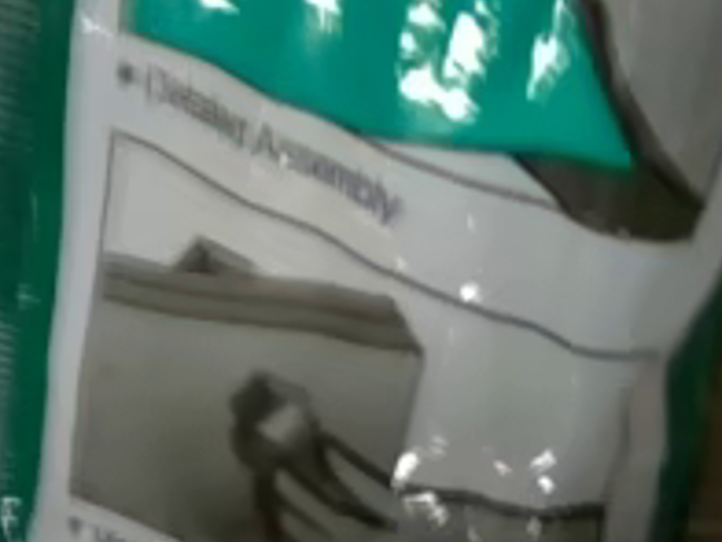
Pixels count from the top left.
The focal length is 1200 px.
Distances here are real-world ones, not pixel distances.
Could you work out the distance between point (407,27) and point (149,42)? Roughly is fine.
Answer: About 22 millimetres
Tell me the distance between point (598,248) and point (200,307). Roughly is fine.
Answer: About 35 millimetres
I need the actual distance from point (20,355) to point (333,470), not the on-screen one. Roughly is fine.
Answer: About 32 millimetres
How far is point (149,42) from me, looking through this camera? Roughly is fine.
Answer: About 97 millimetres
